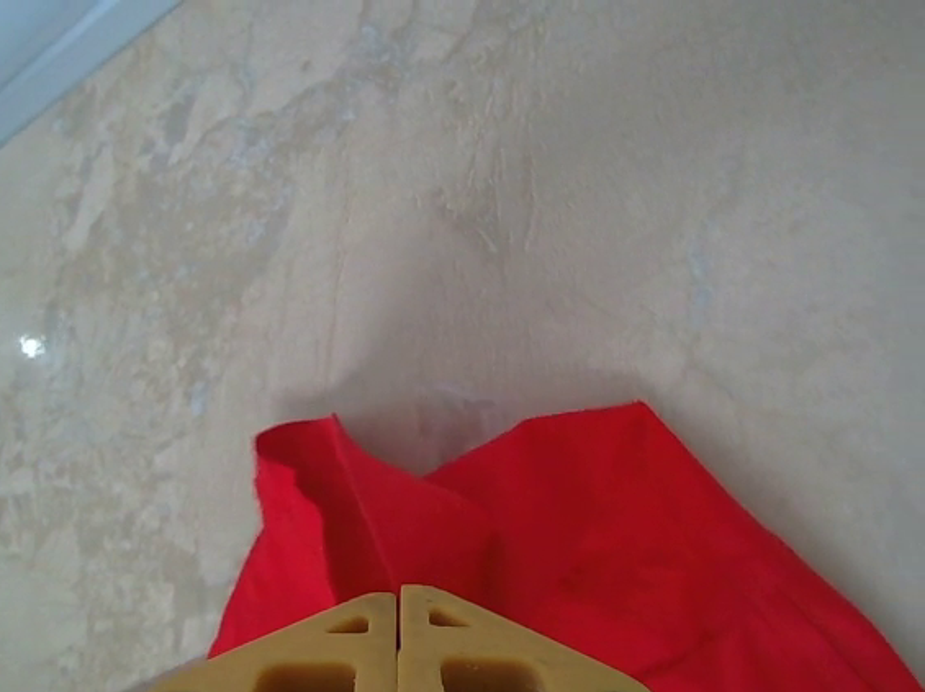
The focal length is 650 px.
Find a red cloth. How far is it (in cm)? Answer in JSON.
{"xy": [585, 527], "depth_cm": 18.9}
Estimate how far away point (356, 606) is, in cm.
8.5
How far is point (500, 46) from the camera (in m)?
0.201
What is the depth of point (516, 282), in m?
0.201
